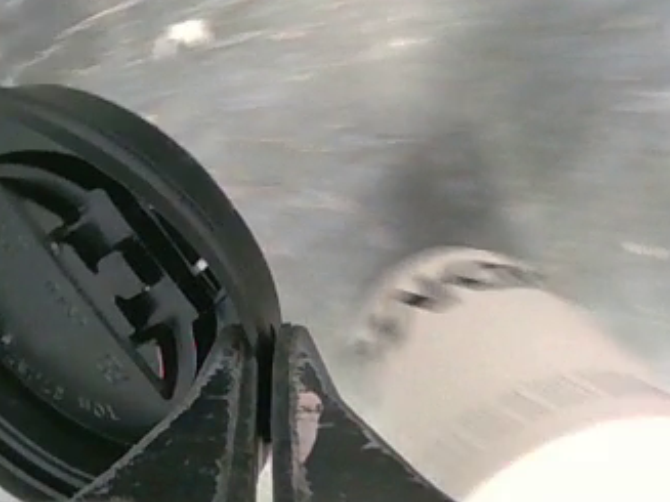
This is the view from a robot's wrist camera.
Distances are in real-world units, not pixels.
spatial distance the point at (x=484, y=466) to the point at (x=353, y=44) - 4.5 inches
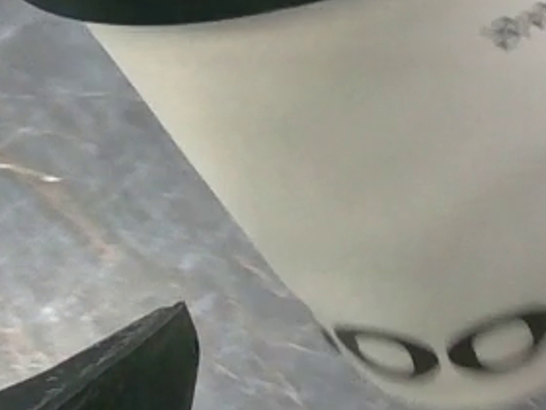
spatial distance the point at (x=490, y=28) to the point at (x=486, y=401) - 3.6 inches
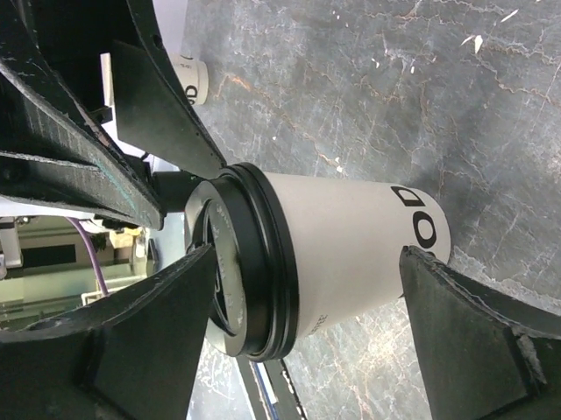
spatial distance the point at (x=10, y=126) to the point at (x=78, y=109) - 1.5 inches
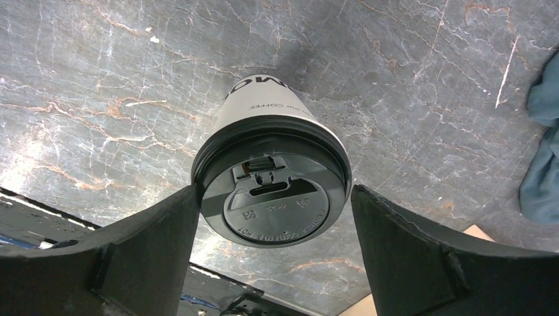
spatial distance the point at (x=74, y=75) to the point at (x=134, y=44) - 2.2 inches
